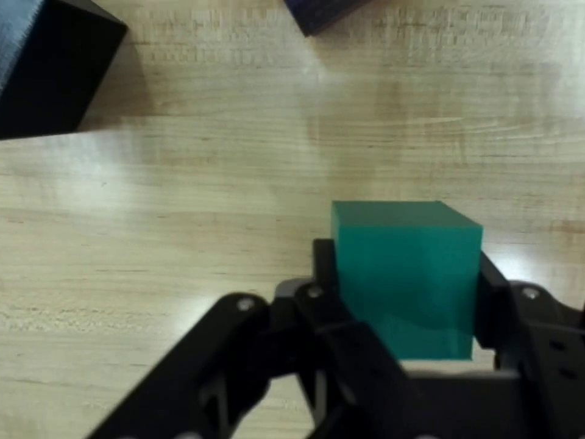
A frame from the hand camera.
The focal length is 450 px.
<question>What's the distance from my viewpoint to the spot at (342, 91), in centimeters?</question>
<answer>23.2 centimeters</answer>
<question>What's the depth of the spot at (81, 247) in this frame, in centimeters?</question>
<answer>27.4 centimeters</answer>
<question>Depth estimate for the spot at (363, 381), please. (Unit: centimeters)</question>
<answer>8.3 centimeters</answer>
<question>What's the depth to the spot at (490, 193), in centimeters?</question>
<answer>23.5 centimeters</answer>
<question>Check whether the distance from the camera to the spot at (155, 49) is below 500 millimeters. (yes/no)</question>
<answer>yes</answer>
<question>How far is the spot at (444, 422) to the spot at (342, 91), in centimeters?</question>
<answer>18.9 centimeters</answer>
